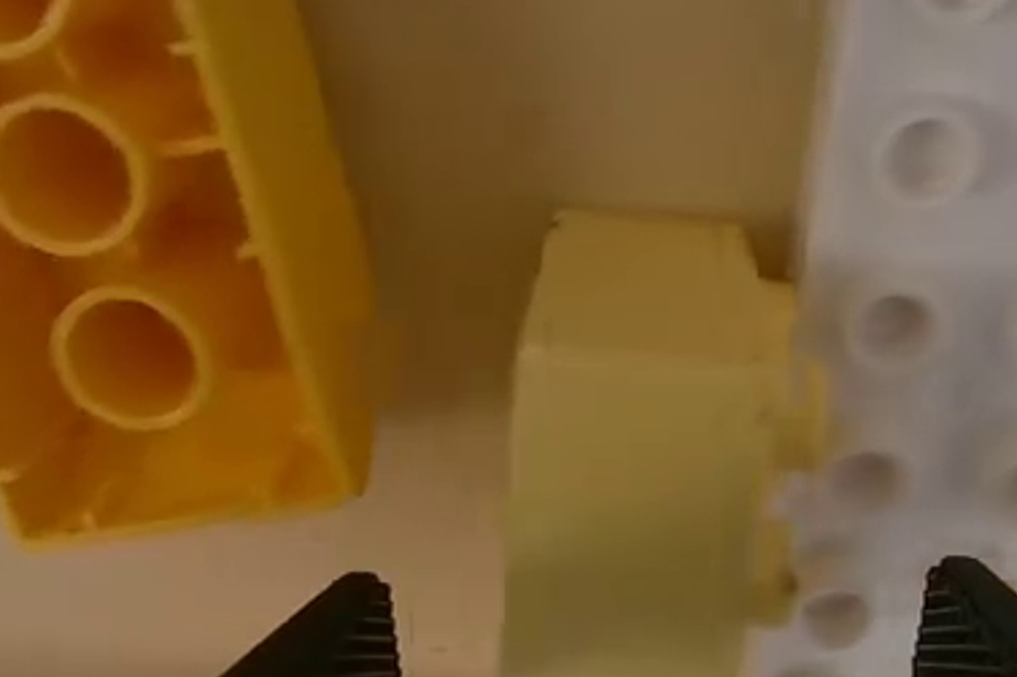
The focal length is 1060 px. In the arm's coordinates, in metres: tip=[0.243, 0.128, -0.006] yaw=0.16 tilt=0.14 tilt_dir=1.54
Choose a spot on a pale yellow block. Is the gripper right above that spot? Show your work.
Pale yellow block: at (629, 505)
Going straight down, the gripper lands at: (662, 627)
Error right in the image ≈ -0.003 m
Error up in the image ≈ 0.016 m
Image right, in the arm's axes = (cos(yaw), sin(yaw)) = (cos(0.16), sin(0.16)) = (0.987, 0.159)
Image up, in the arm's axes = (-sin(yaw), cos(yaw)) = (-0.159, 0.987)
Move = error right · image right + error up · image up = -0.003 · (0.987, 0.159) + 0.016 · (-0.159, 0.987) = (-0.006, 0.015) m
New position = tip + move = (0.243, 0.128) + (-0.006, 0.015) = (0.237, 0.143) m
Length of the move = √((-0.006)² + 0.015²) = 0.016 m
Lined up (within 0.02 m)? 0.016 < 0.02, so yes
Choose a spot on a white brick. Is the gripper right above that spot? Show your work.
White brick: at (999, 130)
Going straight down, the gripper lands at: (662, 627)
Error right in the image ≈ 0.033 m
Error up in the image ≈ 0.040 m
Image right, in the arm's axes = (cos(yaw), sin(yaw)) = (cos(0.16), sin(0.16)) = (0.987, 0.159)
Image up, in the arm's axes = (-sin(yaw), cos(yaw)) = (-0.159, 0.987)
Move = error right · image right + error up · image up = 0.033 · (0.987, 0.159) + 0.040 · (-0.159, 0.987) = (0.026, 0.045) m
New position = tip + move = (0.243, 0.128) + (0.026, 0.045) = (0.269, 0.173) m
Length of the move = √(0.026² + 0.045²) = 0.052 m
Lined up (within 0.02 m)? 0.052 ≥ 0.02, so no
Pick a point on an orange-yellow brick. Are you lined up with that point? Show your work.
Orange-yellow brick: at (284, 168)
Going straight down, the gripper lands at: (662, 627)
Error right in the image ≈ -0.032 m
Error up in the image ≈ 0.040 m
Image right, in the arm's axes = (cos(yaw), sin(yaw)) = (cos(0.16), sin(0.16)) = (0.987, 0.159)
Image up, in the arm's axes = (-sin(yaw), cos(yaw)) = (-0.159, 0.987)
Move = error right · image right + error up · image up = -0.032 · (0.987, 0.159) + 0.040 · (-0.159, 0.987) = (-0.038, 0.034) m
New position = tip + move = (0.243, 0.128) + (-0.038, 0.034) = (0.205, 0.162) m
Length of the move = √((-0.038)² + 0.034²) = 0.051 m
Lined up (within 0.02 m)? 0.051 ≥ 0.02, so no
